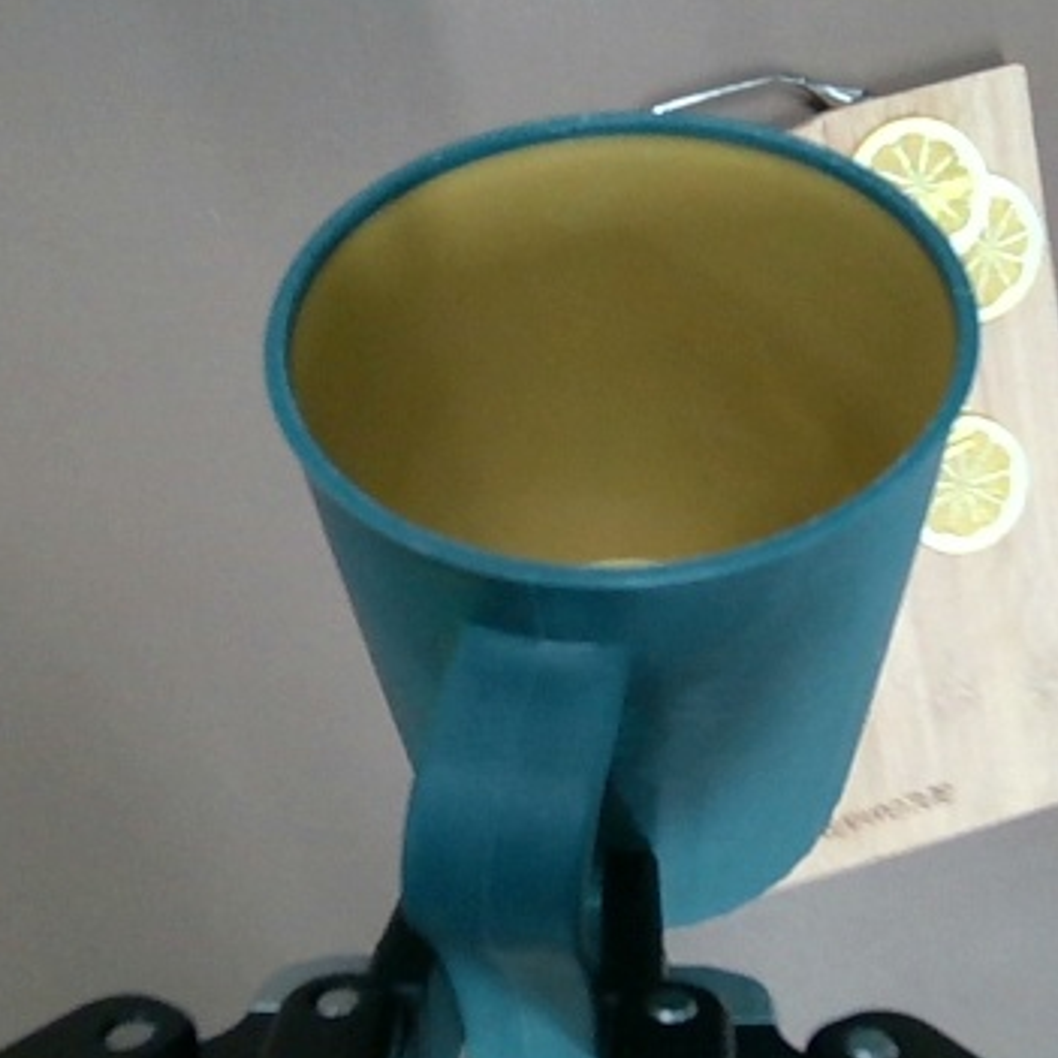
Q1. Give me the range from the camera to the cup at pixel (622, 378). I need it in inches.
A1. 7.2 inches.

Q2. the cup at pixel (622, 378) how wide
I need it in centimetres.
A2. 6.5 centimetres.

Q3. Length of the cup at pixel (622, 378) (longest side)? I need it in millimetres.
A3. 113 millimetres.

